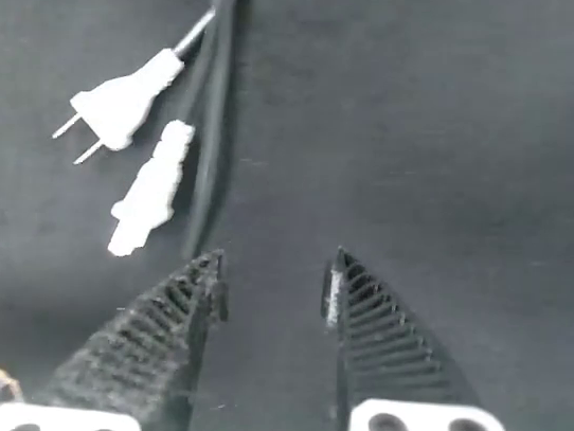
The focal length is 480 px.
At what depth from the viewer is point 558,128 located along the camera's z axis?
16.5 cm

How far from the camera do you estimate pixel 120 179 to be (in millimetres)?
183

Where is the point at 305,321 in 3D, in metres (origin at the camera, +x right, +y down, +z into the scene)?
(0.007, 0.041, 0.186)

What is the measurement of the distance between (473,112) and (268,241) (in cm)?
8.5

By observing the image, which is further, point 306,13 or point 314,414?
point 314,414

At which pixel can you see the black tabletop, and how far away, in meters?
(461, 114), 0.167 meters

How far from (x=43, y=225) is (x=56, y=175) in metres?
0.02

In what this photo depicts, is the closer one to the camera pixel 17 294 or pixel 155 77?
pixel 155 77

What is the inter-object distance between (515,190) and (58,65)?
17.2 centimetres

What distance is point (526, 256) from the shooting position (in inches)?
6.83

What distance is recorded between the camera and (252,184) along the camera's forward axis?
0.586ft

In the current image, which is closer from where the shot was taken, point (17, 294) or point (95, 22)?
point (95, 22)

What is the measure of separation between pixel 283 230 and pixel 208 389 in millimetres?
73

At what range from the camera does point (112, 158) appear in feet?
0.60

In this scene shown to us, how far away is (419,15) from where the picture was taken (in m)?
0.16

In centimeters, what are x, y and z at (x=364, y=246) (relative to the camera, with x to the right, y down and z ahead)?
(2.8, 1.1, 17.9)

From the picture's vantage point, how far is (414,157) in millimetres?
171

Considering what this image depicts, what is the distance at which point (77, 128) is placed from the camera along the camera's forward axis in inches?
7.14
